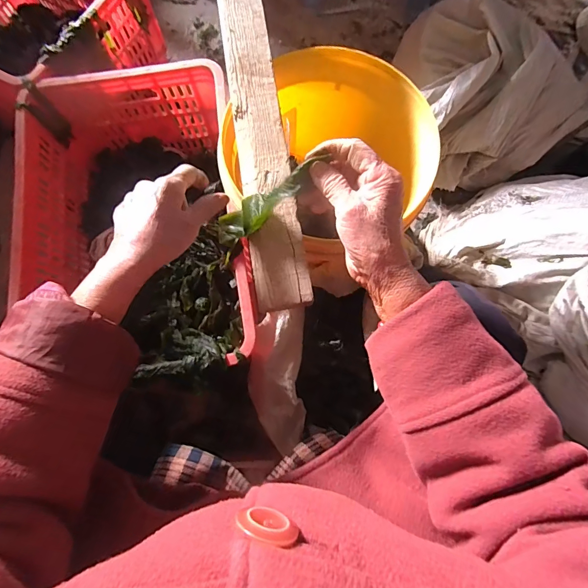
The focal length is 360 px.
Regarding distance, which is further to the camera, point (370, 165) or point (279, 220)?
point (279, 220)

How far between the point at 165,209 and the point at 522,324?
0.732m

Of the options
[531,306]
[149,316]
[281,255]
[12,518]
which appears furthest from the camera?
[531,306]

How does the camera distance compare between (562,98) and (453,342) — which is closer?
(453,342)

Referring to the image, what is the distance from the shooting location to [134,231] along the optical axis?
32.2 cm

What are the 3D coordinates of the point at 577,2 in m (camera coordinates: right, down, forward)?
(0.837, -0.863, 1.010)

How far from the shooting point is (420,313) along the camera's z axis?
0.938ft

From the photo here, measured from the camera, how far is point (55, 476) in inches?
10.66

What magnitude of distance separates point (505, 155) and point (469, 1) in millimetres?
361

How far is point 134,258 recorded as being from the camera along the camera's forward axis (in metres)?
0.308

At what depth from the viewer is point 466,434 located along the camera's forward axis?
0.275 m

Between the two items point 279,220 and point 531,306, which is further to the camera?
point 531,306

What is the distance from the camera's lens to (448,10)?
2.570 ft

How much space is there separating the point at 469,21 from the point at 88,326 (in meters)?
0.975

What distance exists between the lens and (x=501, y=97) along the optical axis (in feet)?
2.407

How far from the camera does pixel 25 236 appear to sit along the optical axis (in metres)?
0.551

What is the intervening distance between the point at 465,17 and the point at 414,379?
89.0cm

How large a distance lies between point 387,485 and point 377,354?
136 millimetres

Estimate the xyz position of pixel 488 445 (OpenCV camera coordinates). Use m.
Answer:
(0.140, 0.108, 0.270)

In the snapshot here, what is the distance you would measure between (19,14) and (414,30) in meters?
1.117

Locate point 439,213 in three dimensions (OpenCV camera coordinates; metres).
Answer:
(0.356, -0.200, 0.872)

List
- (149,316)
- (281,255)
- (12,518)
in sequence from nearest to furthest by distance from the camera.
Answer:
(12,518)
(281,255)
(149,316)

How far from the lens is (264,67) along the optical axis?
1.488ft
